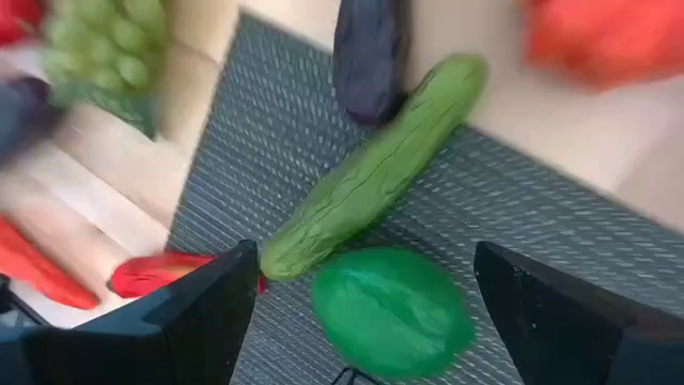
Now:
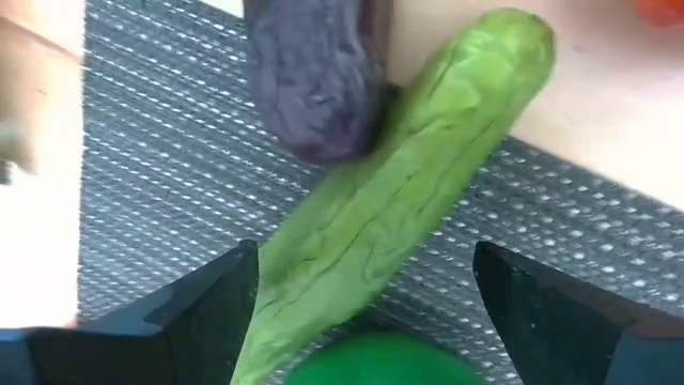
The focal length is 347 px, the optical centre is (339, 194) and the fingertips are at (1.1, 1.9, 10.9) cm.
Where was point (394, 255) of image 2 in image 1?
[398, 181]
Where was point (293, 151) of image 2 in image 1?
[350, 115]
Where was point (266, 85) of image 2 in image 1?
[343, 77]
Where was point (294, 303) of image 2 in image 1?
[337, 207]
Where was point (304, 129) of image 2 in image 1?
[359, 102]
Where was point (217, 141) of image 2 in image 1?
[297, 121]
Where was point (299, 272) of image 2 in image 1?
[343, 187]
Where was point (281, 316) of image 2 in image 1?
[328, 216]
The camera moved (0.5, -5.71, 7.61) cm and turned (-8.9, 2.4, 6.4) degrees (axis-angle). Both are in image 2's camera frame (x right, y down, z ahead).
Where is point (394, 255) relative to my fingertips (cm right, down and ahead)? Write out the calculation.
Match in image 1: (398, 181)
Lens distortion: small
Without the rotation = (398, 181) rotated by (8.9, -2.4, -6.4) degrees = (379, 121)
Shift in y = 121 - 255 = -134 px
Pixels from centre = 121 - 194 = -73 px
Depth = (focal length * move down - pixels from centre * move ahead) / shift = (347 * (-5.71) - (-73) * 7.61) / (-134) = (-1981.37 - (-555.53)) / (-134) = -1425.84 / (-134) = 10.6 cm
Right of the camera = (x - centre x) * depth / focal length = (394 - 339) * 10.6 / 347 = 1.7 cm
Down from the camera = (y - centre y) * depth / focal length = (255 - 194) * 10.6 / 347 = 1.9 cm
From the fingertips = (right, down, depth) - fingertips = (1.7, 1.9, 10.6) - (1.1, 1.9, 10.9) = (0.6, 0.0, -0.3) cm
Between the fingers? yes
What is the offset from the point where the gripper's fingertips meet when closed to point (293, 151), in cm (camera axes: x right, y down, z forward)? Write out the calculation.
Match in image 1: (350, 115)
Lens distortion: small
Without the rotation = (350, 115) rotated by (8.9, -2.4, -6.4) degrees = (323, 56)
Shift in y = 56 - 151 = -95 px
Pixels from centre = 56 - 194 = -138 px
Depth = (focal length * move down - pixels from centre * move ahead) / shift = (347 * (-5.71) - (-138) * 7.61) / (-95) = (-1981.37 - (-1050.18)) / (-95) = -931.19 / (-95) = 9.8 cm
Right of the camera = (x - centre x) * depth / focal length = (293 - 339) * 9.8 / 347 = -1.3 cm
Down from the camera = (y - centre y) * depth / focal length = (151 - 194) * 9.8 / 347 = -1.2 cm
From the fingertips = (right, down, depth) - fingertips = (-1.3, -1.2, 9.8) - (1.1, 1.9, 10.9) = (-2.4, -3.1, -1.1) cm
Between the fingers? no
